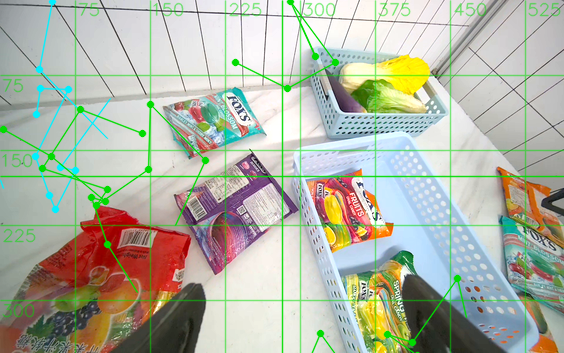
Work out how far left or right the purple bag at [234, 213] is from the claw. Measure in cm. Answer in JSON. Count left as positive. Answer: {"left_cm": 8.9}
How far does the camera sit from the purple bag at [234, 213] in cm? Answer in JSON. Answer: {"value_cm": 31.0}
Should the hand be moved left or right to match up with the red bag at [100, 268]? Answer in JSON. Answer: {"value": "left"}
